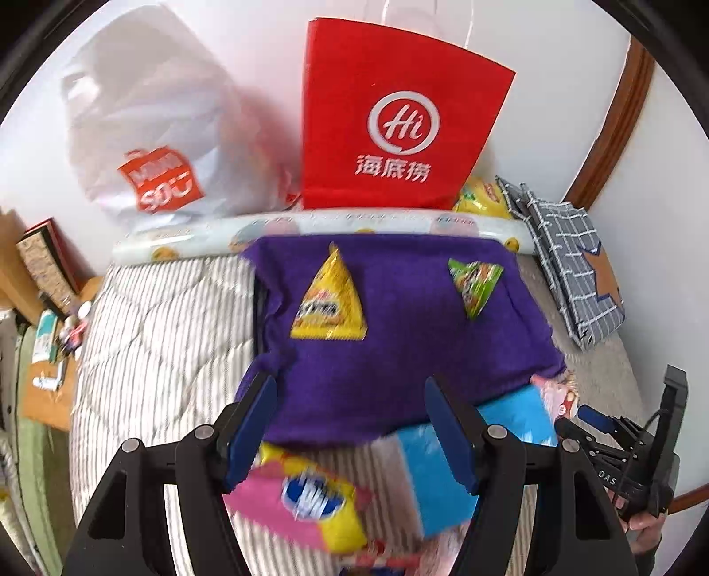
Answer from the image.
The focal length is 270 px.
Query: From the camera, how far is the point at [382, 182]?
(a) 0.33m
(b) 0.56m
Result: a
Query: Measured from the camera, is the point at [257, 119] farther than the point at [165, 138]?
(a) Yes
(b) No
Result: a
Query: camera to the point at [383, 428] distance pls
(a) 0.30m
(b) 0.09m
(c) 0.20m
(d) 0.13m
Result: c
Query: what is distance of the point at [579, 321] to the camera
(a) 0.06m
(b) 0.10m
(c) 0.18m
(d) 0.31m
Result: d
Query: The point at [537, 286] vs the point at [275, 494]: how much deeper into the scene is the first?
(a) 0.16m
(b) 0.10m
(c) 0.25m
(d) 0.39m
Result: c
